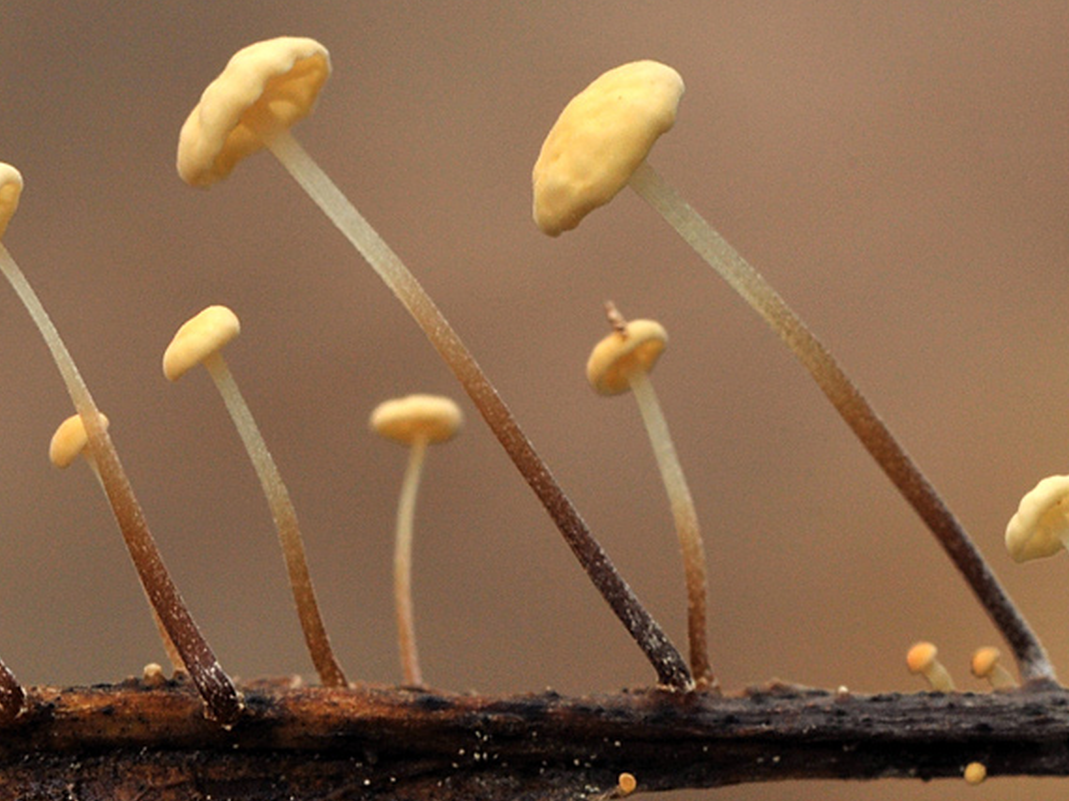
If you measured the slender brown stem near (488, 409) with a tape, what would you get along its longest side? Measure in mm. Use a full sentence. At its longest, the slender brown stem near (488, 409) measures roughly 14 mm.
Figure out the length of the mushroom near (269, 120). Measure in mm. Use a full sentence. Taking its longest dimension, the mushroom near (269, 120) measures about 15 mm.
What's the distance from my viewpoint to the slender brown stem near (488, 409)? Measure in mm. Use a full sentence. From the viewpoint of this photo, the slender brown stem near (488, 409) is 37 mm away.
Depth reading at the mushroom near (269, 120)? Measure in mm. Use a full sentence. The range from the camera to the mushroom near (269, 120) is 37 mm.
